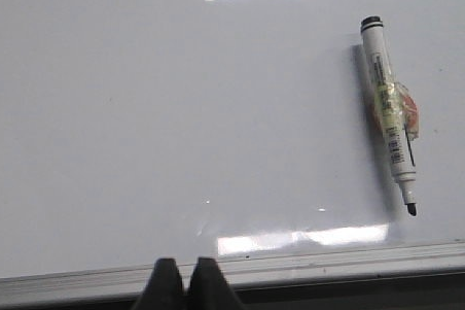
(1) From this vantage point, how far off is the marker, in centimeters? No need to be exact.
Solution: Maybe 33 cm.
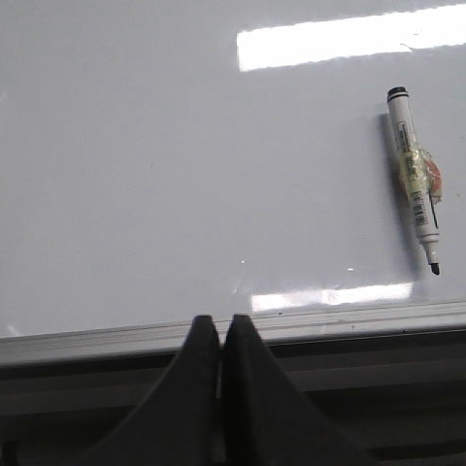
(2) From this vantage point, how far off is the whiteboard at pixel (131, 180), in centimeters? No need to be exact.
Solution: Maybe 37 cm.
